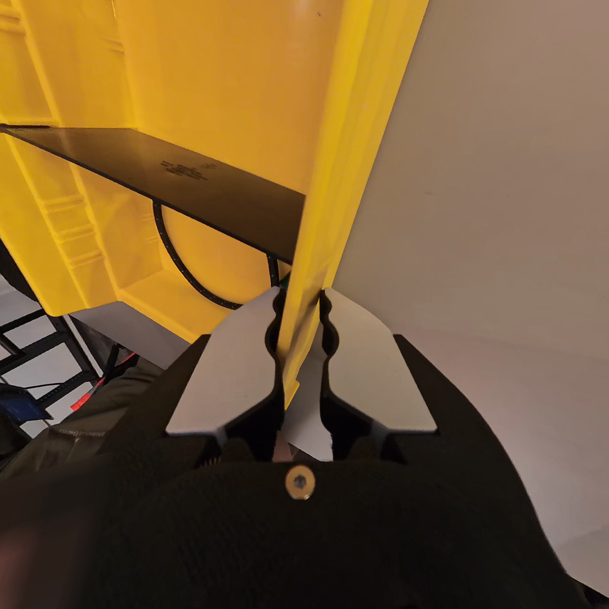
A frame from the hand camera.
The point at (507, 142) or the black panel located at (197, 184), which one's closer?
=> The point at (507, 142)
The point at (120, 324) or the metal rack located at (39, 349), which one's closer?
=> The point at (120, 324)
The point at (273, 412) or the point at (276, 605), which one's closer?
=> The point at (276, 605)
